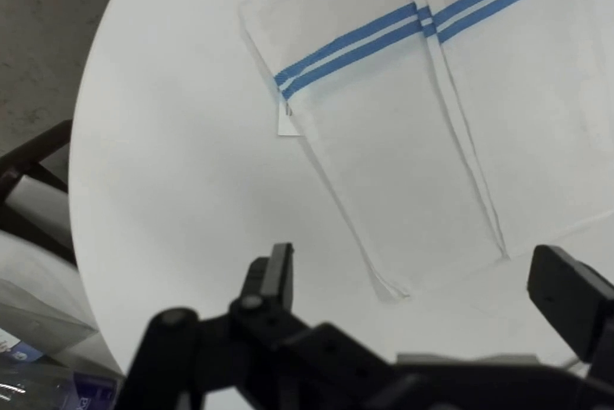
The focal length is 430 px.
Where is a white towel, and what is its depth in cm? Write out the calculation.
Pixel: (342, 47)
Edges: (317, 159), (439, 95)
Span in the image = sqrt((439 - 317)**2 + (159 - 95)**2) = 138 px
Real span ~ 12.6 cm
Depth = focal length * real span / span in the image = 430 * 12.6 / 138 = 39.3 cm
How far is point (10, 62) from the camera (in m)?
1.042
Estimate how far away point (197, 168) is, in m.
0.408
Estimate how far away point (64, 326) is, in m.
0.645
